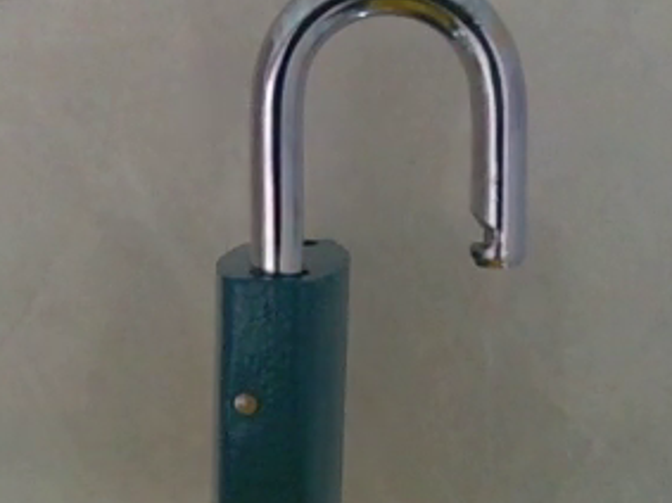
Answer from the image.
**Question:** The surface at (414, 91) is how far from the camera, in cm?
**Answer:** ~9.8 centimetres

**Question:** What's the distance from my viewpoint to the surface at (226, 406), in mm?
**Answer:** ~75 millimetres

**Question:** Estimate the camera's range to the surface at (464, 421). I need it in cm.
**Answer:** ~10.7 centimetres

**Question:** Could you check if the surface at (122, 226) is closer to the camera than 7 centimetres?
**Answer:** No

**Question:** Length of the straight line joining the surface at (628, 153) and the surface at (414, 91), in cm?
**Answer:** ~2.3 centimetres

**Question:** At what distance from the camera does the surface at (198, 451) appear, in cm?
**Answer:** ~10.7 centimetres

